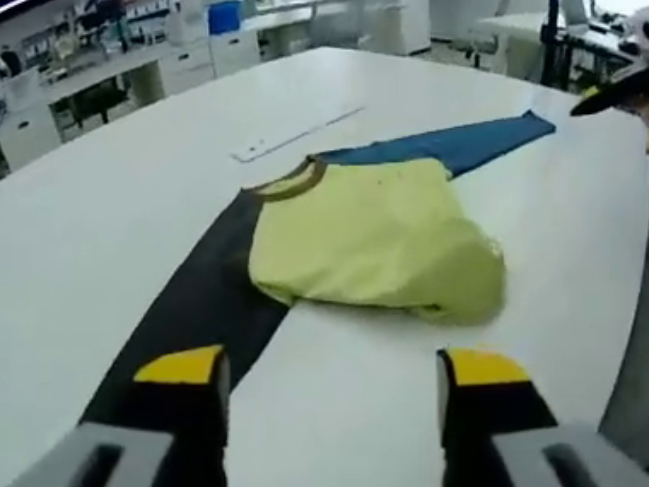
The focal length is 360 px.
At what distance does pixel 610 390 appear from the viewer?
0.214m

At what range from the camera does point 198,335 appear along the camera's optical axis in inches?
12.52

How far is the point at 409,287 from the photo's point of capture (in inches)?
11.55

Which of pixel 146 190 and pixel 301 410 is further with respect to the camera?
pixel 146 190

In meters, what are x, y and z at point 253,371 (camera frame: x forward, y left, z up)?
(0.289, 0.059, -0.109)

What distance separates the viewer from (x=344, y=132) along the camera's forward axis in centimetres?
61.9

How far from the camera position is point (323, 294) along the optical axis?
325mm

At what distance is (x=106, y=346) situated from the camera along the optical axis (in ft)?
1.025

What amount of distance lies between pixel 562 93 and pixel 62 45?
6027mm

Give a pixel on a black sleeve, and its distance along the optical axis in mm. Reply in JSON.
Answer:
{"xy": [193, 306], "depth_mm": 345}

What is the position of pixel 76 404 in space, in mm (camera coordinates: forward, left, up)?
(259, 234, -161)

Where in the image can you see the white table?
[5, 262]

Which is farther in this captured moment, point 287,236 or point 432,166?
point 432,166

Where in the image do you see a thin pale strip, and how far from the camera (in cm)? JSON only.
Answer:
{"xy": [299, 132], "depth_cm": 63.8}

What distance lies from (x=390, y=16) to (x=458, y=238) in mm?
4203

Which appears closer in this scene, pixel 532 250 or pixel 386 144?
pixel 532 250

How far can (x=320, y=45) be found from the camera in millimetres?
2614

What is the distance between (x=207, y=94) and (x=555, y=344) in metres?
0.993

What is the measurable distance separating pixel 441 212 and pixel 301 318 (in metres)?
0.182

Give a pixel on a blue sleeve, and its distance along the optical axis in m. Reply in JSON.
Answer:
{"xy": [456, 142], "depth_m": 0.546}

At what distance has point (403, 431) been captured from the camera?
0.236 metres
